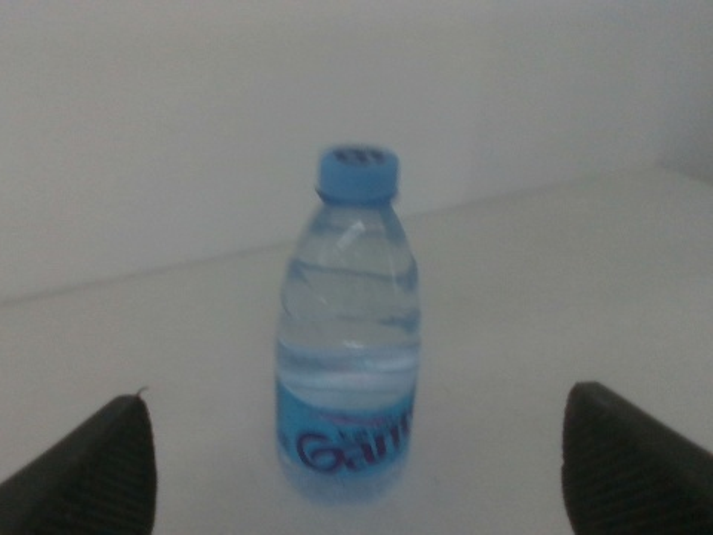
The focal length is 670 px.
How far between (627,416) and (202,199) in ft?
1.399

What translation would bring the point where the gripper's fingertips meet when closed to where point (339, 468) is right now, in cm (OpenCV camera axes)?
(-0.8, 5.8, 17.1)

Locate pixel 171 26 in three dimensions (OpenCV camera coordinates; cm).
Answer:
(-11.7, -15.3, 42.6)

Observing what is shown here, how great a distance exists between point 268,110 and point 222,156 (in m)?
0.047

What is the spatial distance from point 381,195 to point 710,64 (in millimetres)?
612

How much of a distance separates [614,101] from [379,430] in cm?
50.3

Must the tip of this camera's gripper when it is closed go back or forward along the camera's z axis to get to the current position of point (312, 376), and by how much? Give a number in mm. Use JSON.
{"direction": "forward", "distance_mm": 151}

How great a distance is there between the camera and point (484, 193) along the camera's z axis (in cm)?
63.4

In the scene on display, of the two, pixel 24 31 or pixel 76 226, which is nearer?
pixel 24 31

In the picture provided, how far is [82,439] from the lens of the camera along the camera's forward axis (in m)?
0.096

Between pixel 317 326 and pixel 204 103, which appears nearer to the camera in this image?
pixel 317 326

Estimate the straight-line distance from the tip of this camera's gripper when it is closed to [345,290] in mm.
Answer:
139

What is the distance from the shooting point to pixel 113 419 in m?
0.102

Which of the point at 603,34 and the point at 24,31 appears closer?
the point at 24,31

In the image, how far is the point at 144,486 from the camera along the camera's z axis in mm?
113

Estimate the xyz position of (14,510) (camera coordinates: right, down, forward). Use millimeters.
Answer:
(-40, 29, 78)

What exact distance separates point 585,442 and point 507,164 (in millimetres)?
547

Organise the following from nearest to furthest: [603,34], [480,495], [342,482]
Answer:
[342,482], [480,495], [603,34]

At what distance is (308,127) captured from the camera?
50.8cm

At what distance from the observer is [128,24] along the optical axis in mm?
413

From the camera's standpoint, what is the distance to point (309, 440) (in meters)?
0.286

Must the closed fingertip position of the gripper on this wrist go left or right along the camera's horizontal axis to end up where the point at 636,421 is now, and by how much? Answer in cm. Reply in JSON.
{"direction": "right", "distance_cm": 4.0}

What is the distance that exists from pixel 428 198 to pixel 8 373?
365 millimetres

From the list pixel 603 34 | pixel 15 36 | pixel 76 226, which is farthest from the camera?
pixel 603 34

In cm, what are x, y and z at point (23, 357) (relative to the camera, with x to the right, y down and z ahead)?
(-19.7, 5.3, 39.5)

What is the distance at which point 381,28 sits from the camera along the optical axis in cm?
50.0

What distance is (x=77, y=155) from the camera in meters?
0.434
